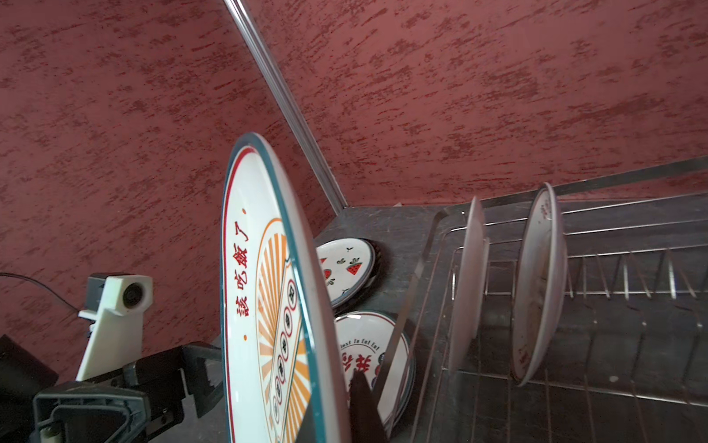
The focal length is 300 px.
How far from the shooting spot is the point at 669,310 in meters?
0.325

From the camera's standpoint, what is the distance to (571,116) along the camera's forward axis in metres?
0.465

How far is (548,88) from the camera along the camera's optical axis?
1.512 ft

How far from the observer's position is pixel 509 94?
1.628 feet

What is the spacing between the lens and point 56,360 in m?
0.527

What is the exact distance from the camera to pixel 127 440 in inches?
6.84

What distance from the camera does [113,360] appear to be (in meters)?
0.253

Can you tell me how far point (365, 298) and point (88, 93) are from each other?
2.138ft

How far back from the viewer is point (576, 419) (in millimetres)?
285

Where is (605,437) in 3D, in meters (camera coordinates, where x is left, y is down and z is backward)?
(-0.213, 0.172, -0.268)

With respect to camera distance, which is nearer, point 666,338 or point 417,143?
point 666,338

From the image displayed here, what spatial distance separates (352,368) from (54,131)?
2.179 feet

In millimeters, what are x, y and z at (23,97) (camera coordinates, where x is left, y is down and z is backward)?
(588, -206, -491)

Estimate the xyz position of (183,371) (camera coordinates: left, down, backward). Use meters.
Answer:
(0.176, 0.143, -0.294)

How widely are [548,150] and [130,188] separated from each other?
798mm

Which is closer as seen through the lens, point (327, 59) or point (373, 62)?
point (373, 62)

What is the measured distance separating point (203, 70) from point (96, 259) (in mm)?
459

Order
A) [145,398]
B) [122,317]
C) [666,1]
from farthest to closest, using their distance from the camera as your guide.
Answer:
[666,1] → [122,317] → [145,398]

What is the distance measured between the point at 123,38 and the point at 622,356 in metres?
0.927

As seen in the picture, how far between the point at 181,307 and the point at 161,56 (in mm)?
530

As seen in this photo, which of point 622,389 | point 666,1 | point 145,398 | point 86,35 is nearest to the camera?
point 145,398

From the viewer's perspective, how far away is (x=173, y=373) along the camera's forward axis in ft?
0.926

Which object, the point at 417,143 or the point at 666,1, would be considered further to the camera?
the point at 417,143
